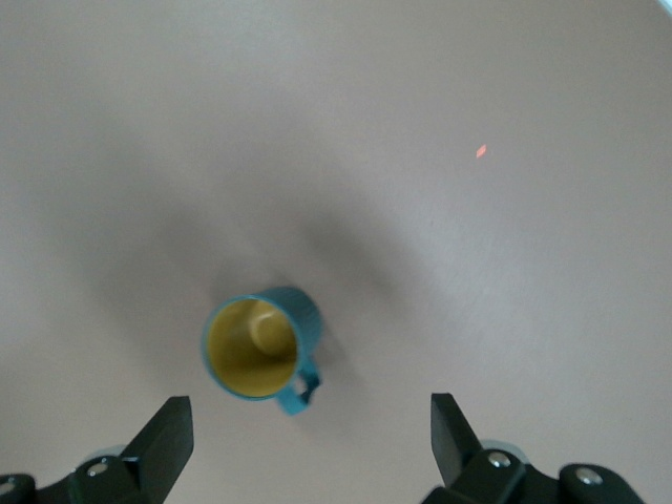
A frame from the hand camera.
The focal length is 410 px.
How far are the fingers' ends from the cup?
1. 534 mm 2. 364 mm 3. 248 mm
3
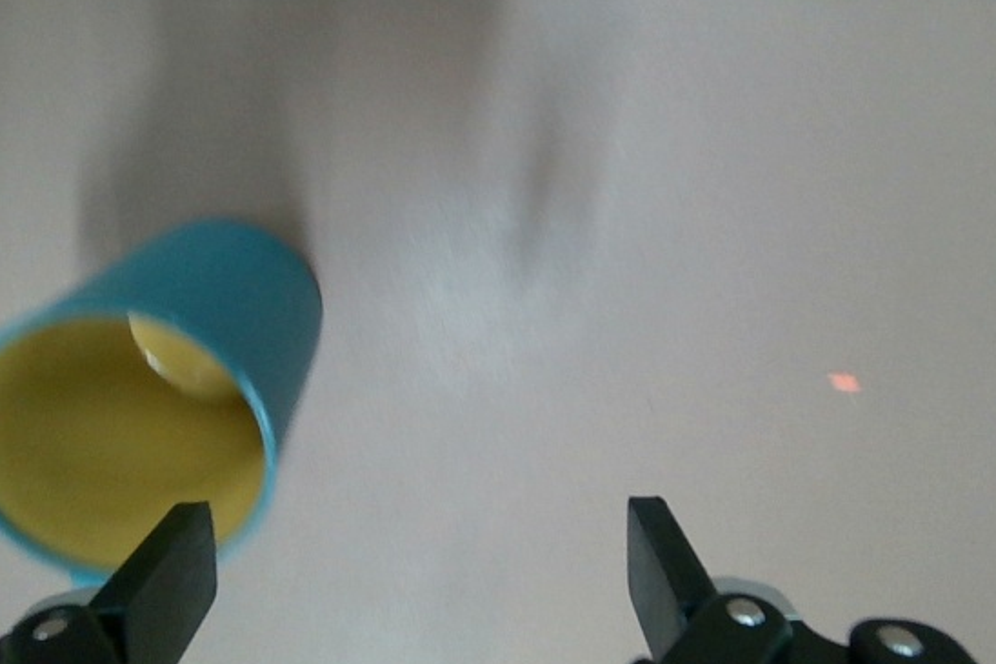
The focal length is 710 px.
How far are the fingers' ends from the cup?
1. 503 mm 2. 261 mm 3. 136 mm
3
